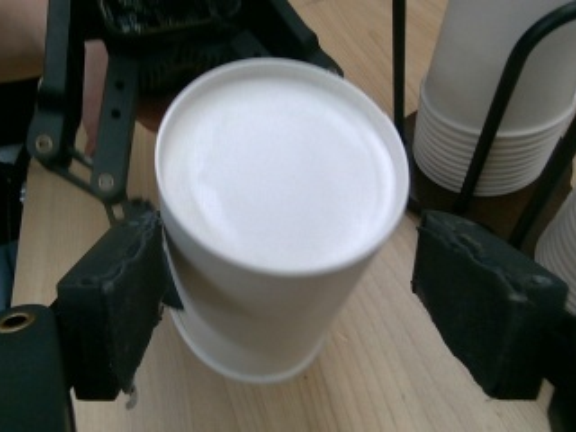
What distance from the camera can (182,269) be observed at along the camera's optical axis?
0.114 meters

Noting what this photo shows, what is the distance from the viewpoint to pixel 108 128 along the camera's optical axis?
12.7cm

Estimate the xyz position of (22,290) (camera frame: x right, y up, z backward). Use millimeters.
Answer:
(-192, -54, -267)

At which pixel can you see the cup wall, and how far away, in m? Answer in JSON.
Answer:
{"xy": [283, 180], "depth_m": 0.111}

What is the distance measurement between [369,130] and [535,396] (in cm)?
7.7

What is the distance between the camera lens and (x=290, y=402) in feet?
0.655

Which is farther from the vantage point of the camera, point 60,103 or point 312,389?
point 312,389

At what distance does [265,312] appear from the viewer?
0.372ft

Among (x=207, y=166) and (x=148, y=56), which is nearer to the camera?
(x=207, y=166)

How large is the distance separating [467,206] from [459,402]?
4.12 inches

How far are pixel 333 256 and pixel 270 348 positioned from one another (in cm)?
5.1

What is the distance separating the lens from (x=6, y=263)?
11.69 inches

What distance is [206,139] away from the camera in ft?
0.369

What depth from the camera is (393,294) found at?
224 mm

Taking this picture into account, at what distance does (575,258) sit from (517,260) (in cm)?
12.8

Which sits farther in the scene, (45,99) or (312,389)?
(312,389)

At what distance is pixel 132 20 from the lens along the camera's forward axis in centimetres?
12.7

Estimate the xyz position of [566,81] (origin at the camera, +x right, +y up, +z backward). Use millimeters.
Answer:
(124, 60, -185)
